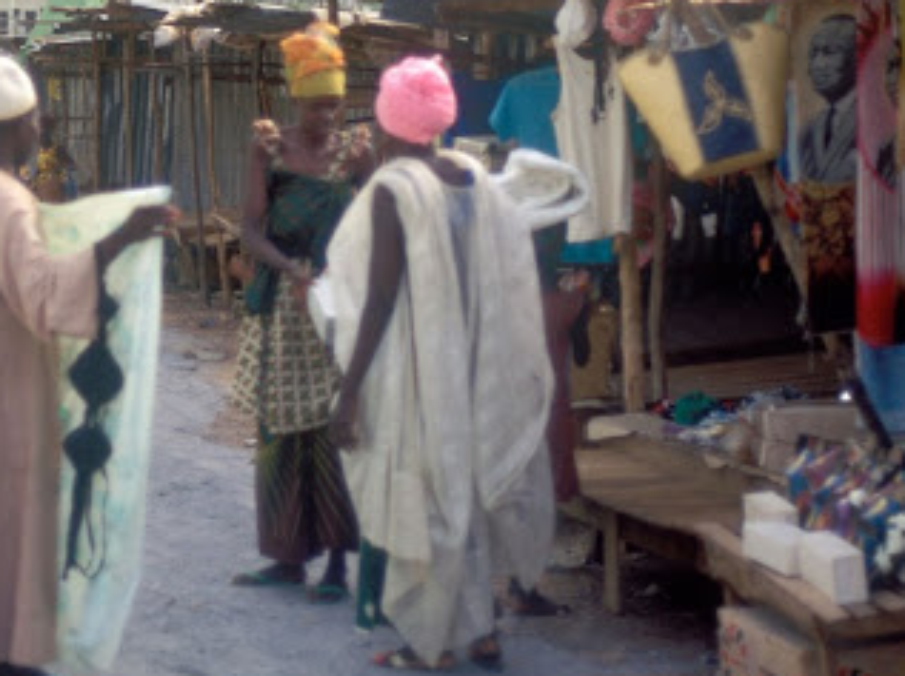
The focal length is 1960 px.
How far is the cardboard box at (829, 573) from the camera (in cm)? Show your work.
Opposite edges: (797, 548), (869, 595)
Actual size ≈ 23.5 cm
Apparent size = sqrt((869 - 797)^2 + (595 - 548)^2) = 86 px
Distance from the camera = focal length * actual size / apparent size = 1960 * 23.5 / 86 = 535.6 cm
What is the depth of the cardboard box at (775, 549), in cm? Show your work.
Opposite edges: (741, 535), (802, 535)
Actual size ≈ 17.8 cm
Apparent size = 802 - 741 = 61 px
Distance from the camera = focal length * actual size / apparent size = 1960 * 17.8 / 61 = 571.9 cm
